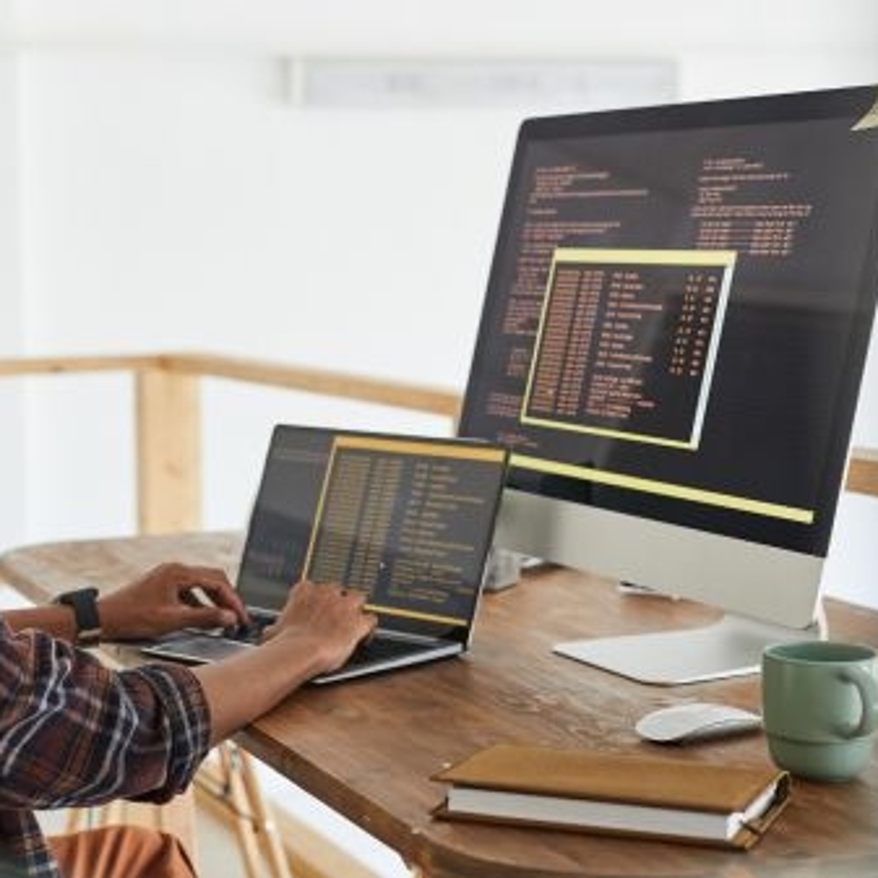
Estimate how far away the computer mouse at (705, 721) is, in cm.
125.4
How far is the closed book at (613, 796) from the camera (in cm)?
106.1
